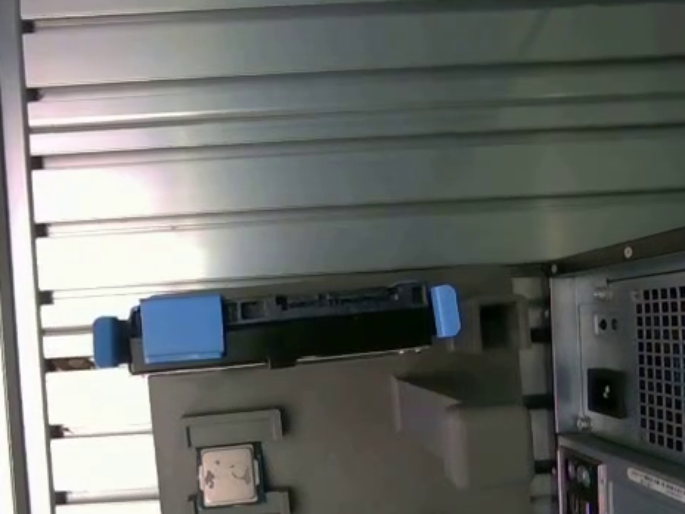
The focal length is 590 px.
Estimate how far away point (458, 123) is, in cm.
34.7
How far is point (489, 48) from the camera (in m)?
0.346
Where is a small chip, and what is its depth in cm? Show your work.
Pixel: (229, 479)
Endpoints: (198, 478), (258, 473)
Size in the image = sqrt((258 - 198)^2 + (478 - 473)^2) = 60 px
Actual size: about 3.4 cm
Distance = focal length * actual size / size in the image = 590 * 3.4 / 60 = 33.4 cm
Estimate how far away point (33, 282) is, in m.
0.343
